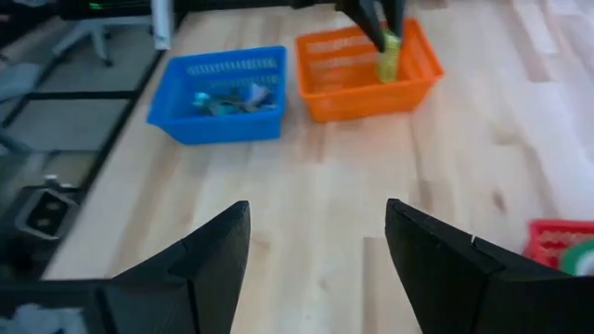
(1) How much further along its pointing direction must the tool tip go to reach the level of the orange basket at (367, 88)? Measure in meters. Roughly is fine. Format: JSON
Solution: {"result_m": 0.23}
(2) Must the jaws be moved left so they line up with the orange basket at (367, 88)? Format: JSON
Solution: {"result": false}
